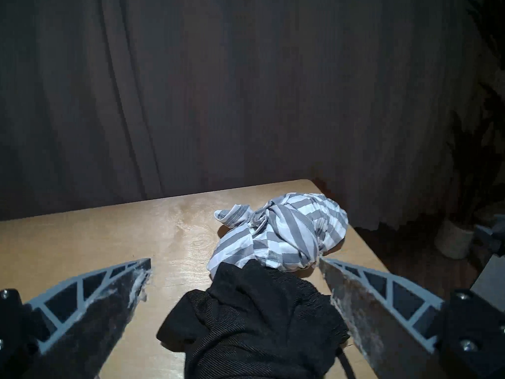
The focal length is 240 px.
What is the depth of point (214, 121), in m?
1.018
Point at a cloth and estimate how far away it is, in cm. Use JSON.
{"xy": [286, 233], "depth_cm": 34.8}
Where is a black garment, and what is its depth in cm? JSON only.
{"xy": [260, 336], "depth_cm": 19.6}
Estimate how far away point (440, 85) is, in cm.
107.4
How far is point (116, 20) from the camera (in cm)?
73.4
